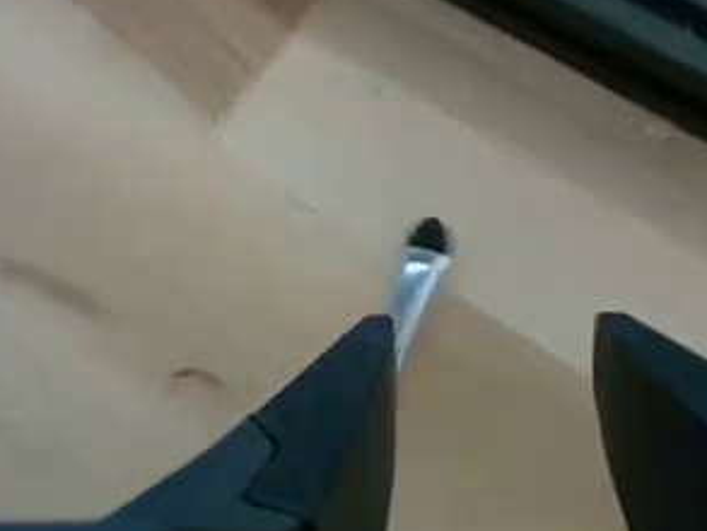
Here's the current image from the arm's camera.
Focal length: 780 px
Prompt: does the camera sit more than 300 millimeters from the spot at <208, 249>
(yes/no)
Response: No

Prompt: Is the spot at <505, 220> out past 220 millimeters from the camera? (yes/no)
Response: No

Prompt: What's the camera depth reading for the spot at <563, 319>? A rough figure will do.
Response: 141 millimeters from the camera.

Prompt: Give me the range from the camera to the spot at <553, 365>. A rough figure will do.
Response: The camera is 140 millimeters from the spot at <553, 365>.

Prompt: Estimate the distance from the camera to the spot at <597, 97>. A rough figure will do.
Response: Close to 152 millimeters.

Prompt: Say the depth of the spot at <488, 136>. A rough figure will do.
Response: Somewhere near 151 millimeters.

Prompt: What distance separates the spot at <464, 121> from the camera? A rough figure will do.
Response: I'd say 152 millimeters.

